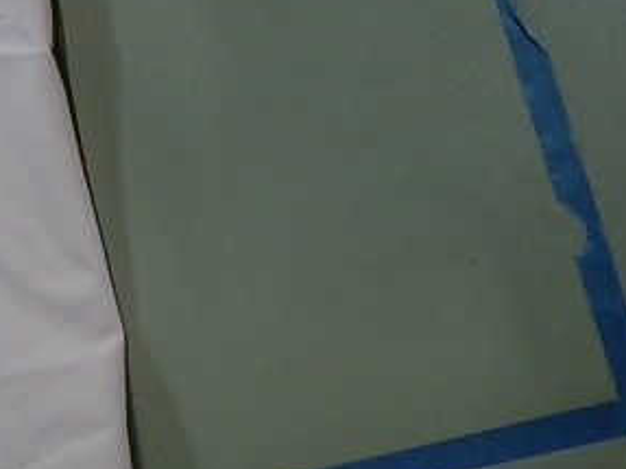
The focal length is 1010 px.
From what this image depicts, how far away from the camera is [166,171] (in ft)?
1.099

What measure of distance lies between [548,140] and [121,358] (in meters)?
0.155

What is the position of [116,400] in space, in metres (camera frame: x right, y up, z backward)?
(-0.064, -0.054, -0.331)

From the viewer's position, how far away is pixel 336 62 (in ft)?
1.030

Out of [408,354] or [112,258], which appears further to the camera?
[112,258]

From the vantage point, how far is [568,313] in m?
0.287

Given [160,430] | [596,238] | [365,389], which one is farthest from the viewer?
[160,430]

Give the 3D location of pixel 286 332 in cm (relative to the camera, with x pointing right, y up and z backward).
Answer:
(-0.8, -3.1, -31.7)

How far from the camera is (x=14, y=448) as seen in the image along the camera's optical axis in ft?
1.104

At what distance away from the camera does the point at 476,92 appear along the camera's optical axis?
0.298m

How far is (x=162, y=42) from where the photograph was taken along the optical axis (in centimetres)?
33.7

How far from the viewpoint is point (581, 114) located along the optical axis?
0.942 ft

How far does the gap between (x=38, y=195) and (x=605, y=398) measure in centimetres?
19.7

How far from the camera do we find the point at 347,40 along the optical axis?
0.313m

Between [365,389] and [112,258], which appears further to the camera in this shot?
[112,258]

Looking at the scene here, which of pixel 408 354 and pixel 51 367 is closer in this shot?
pixel 408 354

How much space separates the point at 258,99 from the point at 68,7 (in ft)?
0.270

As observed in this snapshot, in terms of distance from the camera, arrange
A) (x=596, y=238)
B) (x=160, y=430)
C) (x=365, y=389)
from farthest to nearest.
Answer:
(x=160, y=430) → (x=365, y=389) → (x=596, y=238)

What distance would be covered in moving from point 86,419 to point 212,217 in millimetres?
77

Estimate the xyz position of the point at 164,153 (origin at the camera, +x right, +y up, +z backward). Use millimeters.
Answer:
(-49, 27, -335)

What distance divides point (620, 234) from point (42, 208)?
0.191 m

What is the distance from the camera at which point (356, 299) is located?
30.9 centimetres

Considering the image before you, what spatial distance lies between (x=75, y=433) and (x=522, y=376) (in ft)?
0.470
